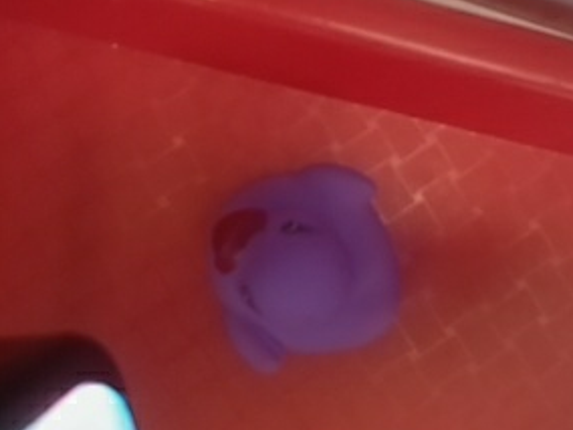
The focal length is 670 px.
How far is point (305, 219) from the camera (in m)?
0.150
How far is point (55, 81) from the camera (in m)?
0.148
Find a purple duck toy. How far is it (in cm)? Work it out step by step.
Pixel: (303, 263)
Edge pixels: (281, 174), (327, 351)
Size in pixels = √((327 - 281)² + (351 - 174)²) = 183 px
Real size ≈ 4.1 cm
Distance = focal length × real size / size in pixels = 670 × 4.1 / 183 = 15.0 cm
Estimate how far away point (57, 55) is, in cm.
14.8
